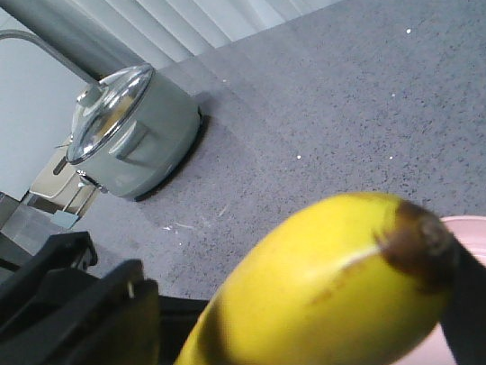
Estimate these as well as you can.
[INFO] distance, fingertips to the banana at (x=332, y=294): 0.034 meters
